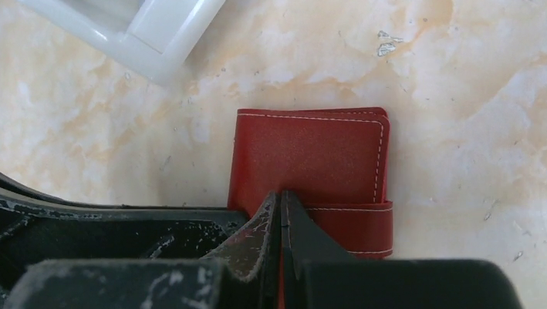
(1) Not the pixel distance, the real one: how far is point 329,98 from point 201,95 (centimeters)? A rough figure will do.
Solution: 8 cm.
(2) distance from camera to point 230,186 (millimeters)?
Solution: 167 mm.
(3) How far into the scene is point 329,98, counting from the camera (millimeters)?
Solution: 160 mm.
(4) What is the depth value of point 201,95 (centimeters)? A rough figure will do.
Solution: 19 cm.
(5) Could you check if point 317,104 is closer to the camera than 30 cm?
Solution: Yes.
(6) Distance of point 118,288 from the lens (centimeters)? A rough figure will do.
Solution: 3 cm.
